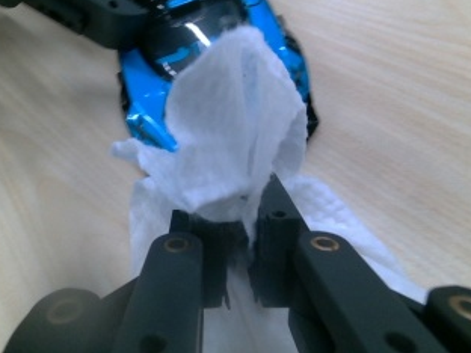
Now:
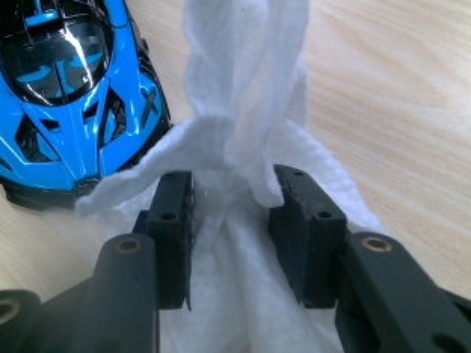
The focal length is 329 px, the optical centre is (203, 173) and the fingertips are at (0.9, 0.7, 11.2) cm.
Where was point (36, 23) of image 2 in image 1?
[177, 5]
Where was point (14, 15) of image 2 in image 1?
[151, 2]
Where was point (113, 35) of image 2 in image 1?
[248, 13]
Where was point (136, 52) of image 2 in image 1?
[276, 27]
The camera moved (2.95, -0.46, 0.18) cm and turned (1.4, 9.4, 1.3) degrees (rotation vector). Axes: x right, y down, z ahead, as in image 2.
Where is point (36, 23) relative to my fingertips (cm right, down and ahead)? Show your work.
Match in image 1: (177, 5)
Lens distortion: small
Corrected for the turn = (177, 5) rotated by (-1.4, -9.4, -1.3) degrees = (118, 12)
Disparity in x = 118 - 36 = 82 px
Pixels from centre = 118 - 203 = -85 px
Depth = (focal length · move right - pixels from centre · move ahead) / disparity = (329 · 2.95 - (-85) · 0.18) / 82 = (970.55 - (-15.3)) / 82 = 985.85 / 82 = 12.0 cm
Right of the camera = (x - centre x) · depth / focal length = (36 - 203) · 12.0 / 329 = -6.1 cm
Down from the camera = (y - centre y) · depth / focal length = (23 - 173) · 12.0 / 329 = -5.5 cm
Offset = (right, down, depth) - fingertips = (-6.1, -5.5, 12.0) - (0.9, 0.7, 11.2) = (-7.0, -6.2, 0.8) cm
Between the fingers? no
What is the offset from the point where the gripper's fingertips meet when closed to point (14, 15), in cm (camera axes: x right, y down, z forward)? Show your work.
Match in image 1: (151, 2)
Lens distortion: small
Corrected for the turn = (151, 2) rotated by (-1.4, -9.4, -1.3) degrees = (91, 7)
Disparity in x = 91 - 14 = 77 px
Pixels from centre = 91 - 203 = -112 px
Depth = (focal length · move right - pixels from centre · move ahead) / disparity = (329 · 2.95 - (-112) · 0.18) / 77 = (970.55 - (-20.16)) / 77 = 990.71 / 77 = 12.9 cm
Right of the camera = (x - centre x) · depth / focal length = (14 - 203) · 12.9 / 329 = -7.4 cm
Down from the camera = (y - centre y) · depth / focal length = (15 - 173) · 12.9 / 329 = -6.2 cm
Offset = (right, down, depth) - fingertips = (-7.4, -6.2, 12.9) - (0.9, 0.7, 11.2) = (-8.3, -6.9, 1.7) cm
Between the fingers? no
